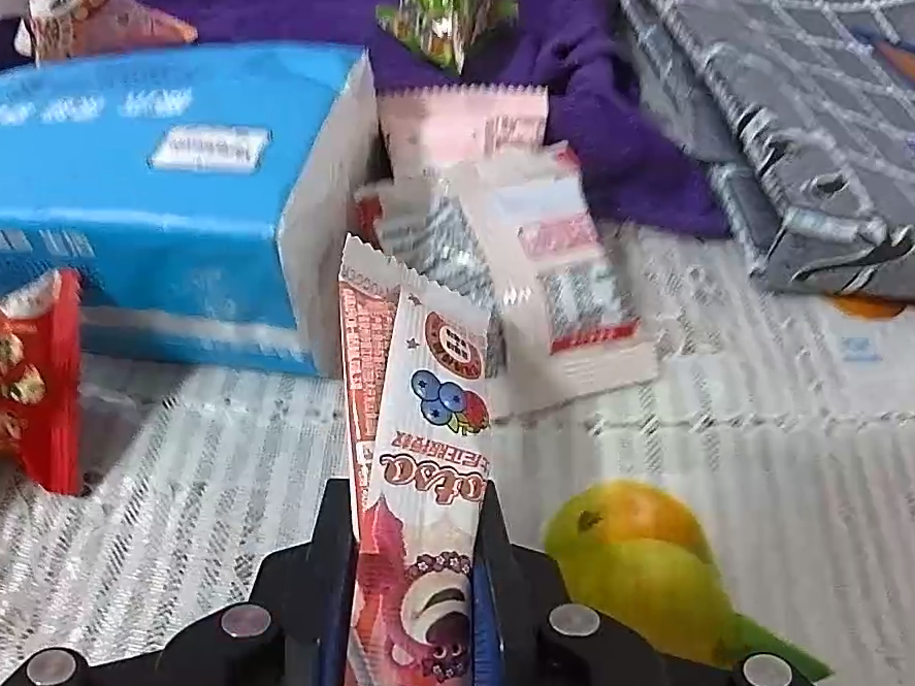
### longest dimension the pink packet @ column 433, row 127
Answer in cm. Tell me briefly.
The longest visible dimension of the pink packet @ column 433, row 127 is 5.0 centimeters.

